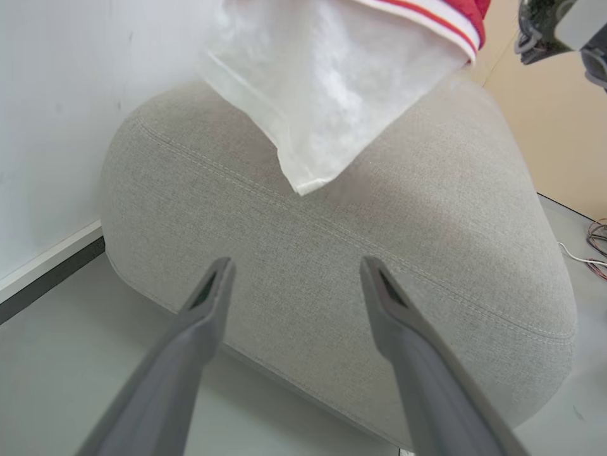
Looking through the camera, the seat located at 327,209 is about 28.8 cm away.
Seen from the camera, the spot at pixel 559,378 lies at a depth of 29.0 cm.
In this image, the depth of the spot at pixel 341,176 is roughly 30.9 cm.
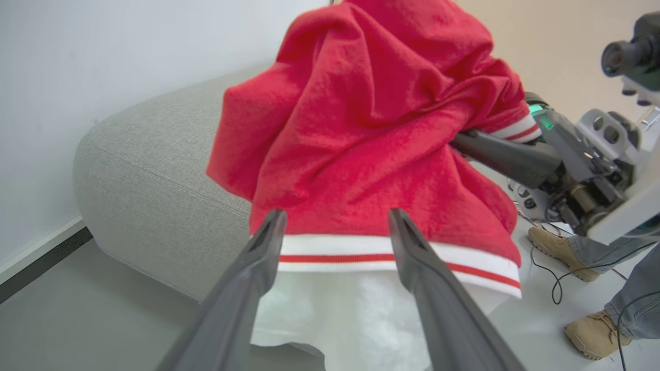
Looking through the camera, the clothing located at 361,129 is about 13.5 cm away.
Seen from the camera, the spot at pixel 241,158 lies at a depth of 13.8 cm.
In this image, the depth of the spot at pixel 351,18 is roughly 10.8 cm.
